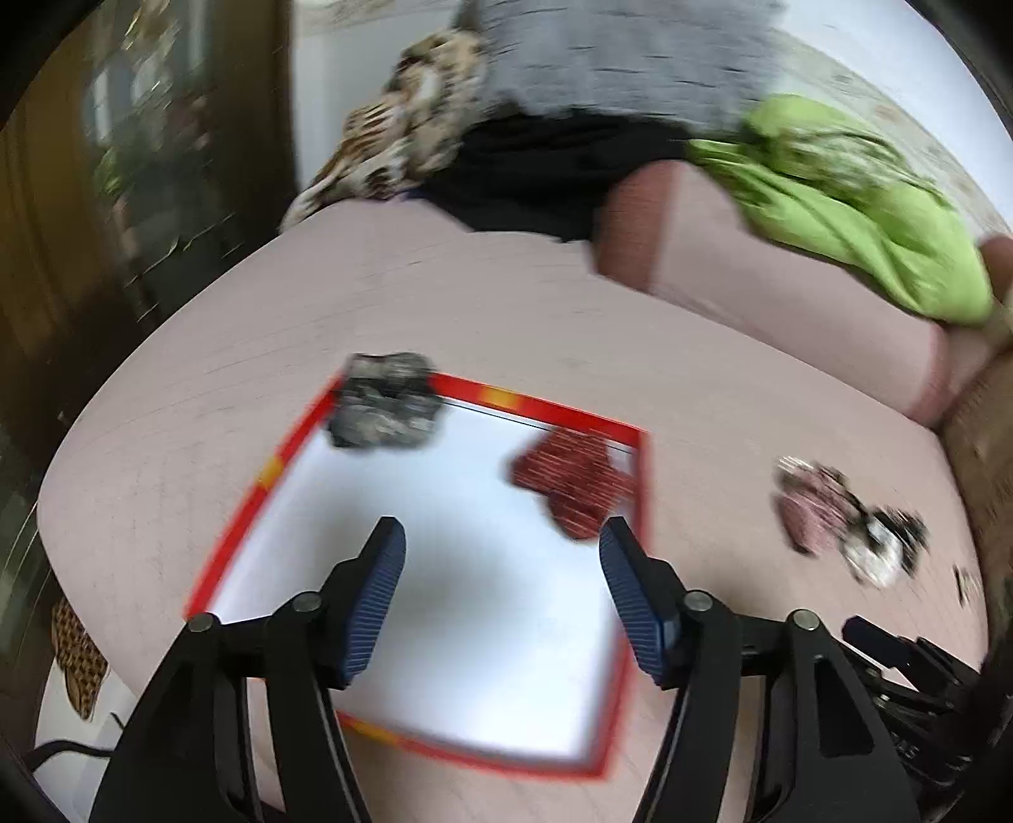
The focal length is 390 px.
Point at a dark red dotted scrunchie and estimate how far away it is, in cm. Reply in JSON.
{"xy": [572, 478], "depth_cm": 26.4}
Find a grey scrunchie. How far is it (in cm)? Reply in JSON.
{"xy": [385, 403], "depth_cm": 27.1}
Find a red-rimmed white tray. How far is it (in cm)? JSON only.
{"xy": [264, 476], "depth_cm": 23.7}
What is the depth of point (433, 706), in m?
0.18
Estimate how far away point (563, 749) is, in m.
0.17
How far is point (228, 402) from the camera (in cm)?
31.4
